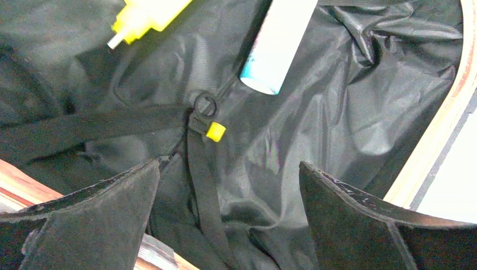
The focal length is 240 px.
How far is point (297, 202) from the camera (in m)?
0.291
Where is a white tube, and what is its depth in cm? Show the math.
Position in the image: (288, 13)
Endpoints: (258, 33), (296, 49)
Apparent span = √((296 − 258)² + (49 − 33)²) = 41 px
True span ≈ 4.3 cm
Distance from the camera = focal length × true span / apparent span = 240 × 4.3 / 41 = 25.2 cm
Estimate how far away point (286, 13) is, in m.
0.244
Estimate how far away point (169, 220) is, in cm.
20.9
